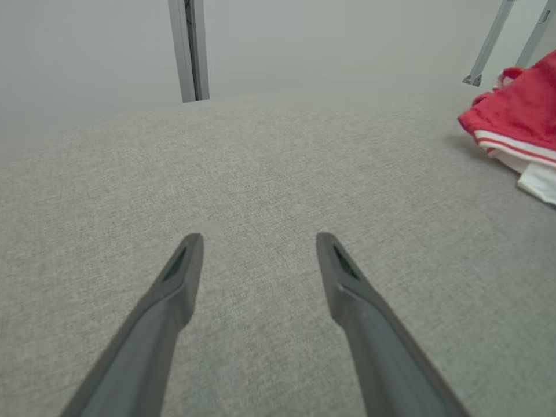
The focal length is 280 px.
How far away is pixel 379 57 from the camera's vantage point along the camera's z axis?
824 mm

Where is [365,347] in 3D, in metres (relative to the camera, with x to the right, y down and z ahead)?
(0.021, 0.033, 0.066)

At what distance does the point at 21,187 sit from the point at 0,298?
10.2 centimetres

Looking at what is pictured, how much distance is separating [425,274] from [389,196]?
6.8 centimetres

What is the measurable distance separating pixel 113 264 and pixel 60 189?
0.092 m

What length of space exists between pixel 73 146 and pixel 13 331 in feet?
0.607

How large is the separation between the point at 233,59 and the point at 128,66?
8.93 inches

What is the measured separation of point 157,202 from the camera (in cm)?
18.7

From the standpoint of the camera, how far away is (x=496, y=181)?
25.4 cm

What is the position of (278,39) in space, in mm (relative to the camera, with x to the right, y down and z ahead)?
(1, -394, 673)

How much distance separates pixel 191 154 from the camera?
0.779 feet

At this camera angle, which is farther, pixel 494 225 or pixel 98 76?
pixel 98 76

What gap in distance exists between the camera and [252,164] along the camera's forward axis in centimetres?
23.0

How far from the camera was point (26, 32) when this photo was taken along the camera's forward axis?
17.16 inches

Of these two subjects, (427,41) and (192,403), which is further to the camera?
(427,41)

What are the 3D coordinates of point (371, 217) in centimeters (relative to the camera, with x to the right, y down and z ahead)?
(6.2, 0.6, 19.2)

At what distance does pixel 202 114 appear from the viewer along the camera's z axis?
1.028 ft

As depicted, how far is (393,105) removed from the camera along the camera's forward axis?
1.218ft

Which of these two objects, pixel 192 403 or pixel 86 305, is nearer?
pixel 192 403

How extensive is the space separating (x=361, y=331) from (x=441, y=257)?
133 millimetres

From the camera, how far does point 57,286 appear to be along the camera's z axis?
13.5 cm

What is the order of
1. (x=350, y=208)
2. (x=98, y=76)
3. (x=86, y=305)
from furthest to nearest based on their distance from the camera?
(x=98, y=76), (x=350, y=208), (x=86, y=305)

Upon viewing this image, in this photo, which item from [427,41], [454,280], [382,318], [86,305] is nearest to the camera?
[382,318]
